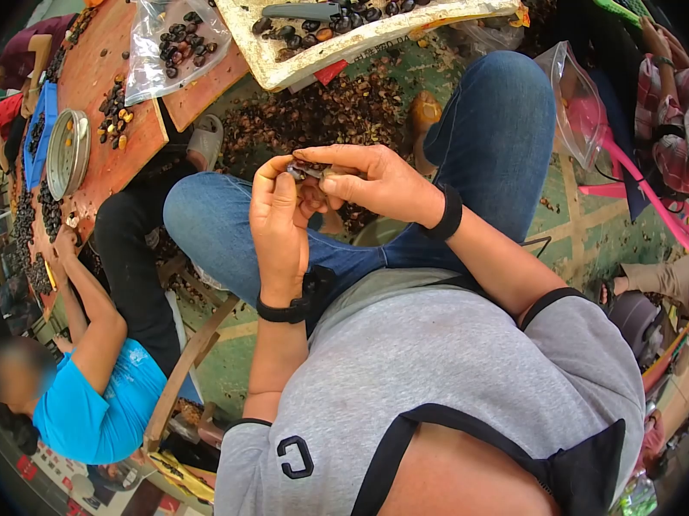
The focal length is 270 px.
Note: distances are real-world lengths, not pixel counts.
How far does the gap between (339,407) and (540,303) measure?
252 mm

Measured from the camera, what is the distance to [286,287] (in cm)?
28.1

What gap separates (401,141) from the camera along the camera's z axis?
0.67 meters

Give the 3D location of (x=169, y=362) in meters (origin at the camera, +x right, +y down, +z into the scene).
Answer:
(-0.453, 0.270, 0.539)

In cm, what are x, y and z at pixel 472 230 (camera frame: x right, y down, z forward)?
(13.3, -2.9, 25.2)

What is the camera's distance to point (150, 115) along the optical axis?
32.8cm

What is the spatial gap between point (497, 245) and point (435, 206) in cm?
8.8

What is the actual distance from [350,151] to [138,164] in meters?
0.42

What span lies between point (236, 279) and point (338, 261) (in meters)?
0.16

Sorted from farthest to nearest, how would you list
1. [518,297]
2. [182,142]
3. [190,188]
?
1. [182,142]
2. [190,188]
3. [518,297]

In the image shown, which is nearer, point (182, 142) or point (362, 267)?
point (362, 267)

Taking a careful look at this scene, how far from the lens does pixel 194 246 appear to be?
13.56 inches

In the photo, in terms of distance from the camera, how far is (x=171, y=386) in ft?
1.64

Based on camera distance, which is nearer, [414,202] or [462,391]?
[462,391]

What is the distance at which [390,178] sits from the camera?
9.10 inches

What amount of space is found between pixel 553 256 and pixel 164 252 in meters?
1.46

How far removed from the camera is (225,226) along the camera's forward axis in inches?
13.62

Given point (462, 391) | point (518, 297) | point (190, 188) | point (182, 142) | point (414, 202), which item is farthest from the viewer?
point (182, 142)

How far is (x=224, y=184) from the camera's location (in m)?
0.36

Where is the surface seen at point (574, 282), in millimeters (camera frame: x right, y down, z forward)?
(892, 94, 733)

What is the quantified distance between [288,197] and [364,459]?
0.775 ft

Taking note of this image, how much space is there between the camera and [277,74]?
28.8cm
